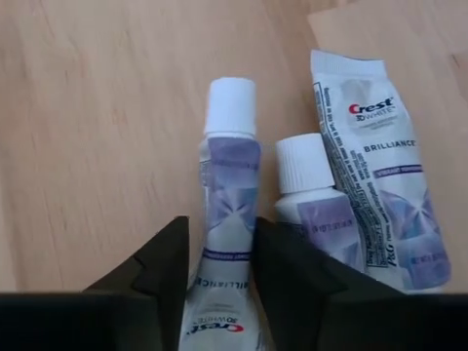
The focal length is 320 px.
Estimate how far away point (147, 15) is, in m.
0.13
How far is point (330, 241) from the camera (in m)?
0.09
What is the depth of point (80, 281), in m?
0.12
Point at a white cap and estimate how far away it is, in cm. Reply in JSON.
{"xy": [229, 104], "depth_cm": 9.4}
